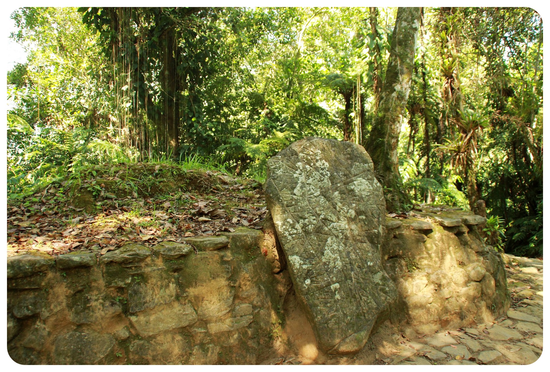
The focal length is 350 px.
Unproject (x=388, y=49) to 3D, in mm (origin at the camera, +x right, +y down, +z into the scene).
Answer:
(1991, -2399, 6129)

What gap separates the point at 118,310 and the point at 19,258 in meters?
0.74

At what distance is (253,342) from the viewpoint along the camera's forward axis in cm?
287

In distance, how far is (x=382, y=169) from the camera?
173 inches

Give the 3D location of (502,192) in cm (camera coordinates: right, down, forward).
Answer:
(561, 15, 861)

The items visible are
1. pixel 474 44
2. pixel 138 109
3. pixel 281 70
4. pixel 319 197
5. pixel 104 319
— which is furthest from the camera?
pixel 281 70

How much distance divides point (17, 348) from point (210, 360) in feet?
4.22

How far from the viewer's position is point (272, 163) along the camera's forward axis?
10.5ft

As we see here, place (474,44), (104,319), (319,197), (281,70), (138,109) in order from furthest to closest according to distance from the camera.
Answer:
(281,70)
(474,44)
(138,109)
(319,197)
(104,319)

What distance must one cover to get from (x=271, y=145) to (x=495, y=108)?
5476 mm

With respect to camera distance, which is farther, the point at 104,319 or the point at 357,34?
the point at 357,34

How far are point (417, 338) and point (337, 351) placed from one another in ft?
3.24

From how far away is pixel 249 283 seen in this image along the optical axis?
2.98 metres

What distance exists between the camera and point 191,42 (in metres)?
6.88

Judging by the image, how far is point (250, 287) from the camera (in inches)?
117

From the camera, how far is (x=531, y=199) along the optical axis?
27.2 ft

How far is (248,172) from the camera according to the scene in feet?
24.0

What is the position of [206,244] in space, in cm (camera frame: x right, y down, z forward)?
(-57, 48, 288)

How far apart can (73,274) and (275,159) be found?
184 cm

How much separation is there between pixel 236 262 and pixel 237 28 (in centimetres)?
560

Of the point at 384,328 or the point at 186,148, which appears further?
the point at 186,148

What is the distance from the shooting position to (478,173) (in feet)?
28.6

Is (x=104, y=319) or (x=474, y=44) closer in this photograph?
(x=104, y=319)
